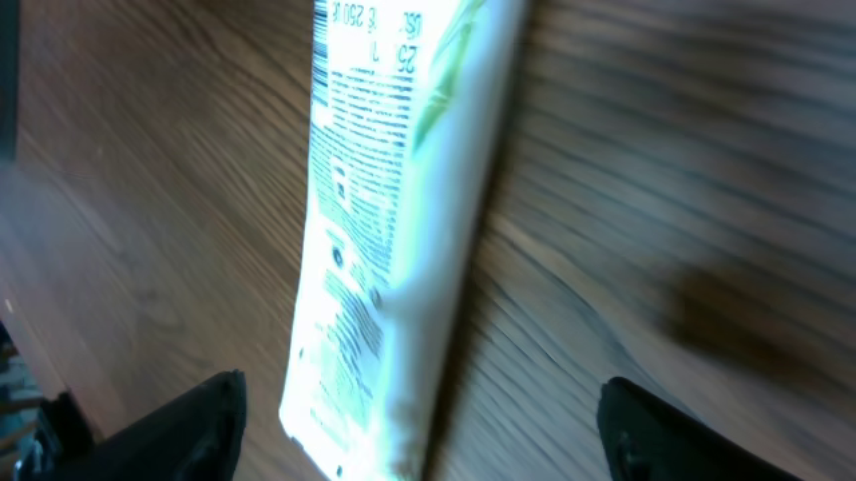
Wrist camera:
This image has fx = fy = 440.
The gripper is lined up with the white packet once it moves zero centimetres left and seven centimetres up.
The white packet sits nine centimetres from the camera.
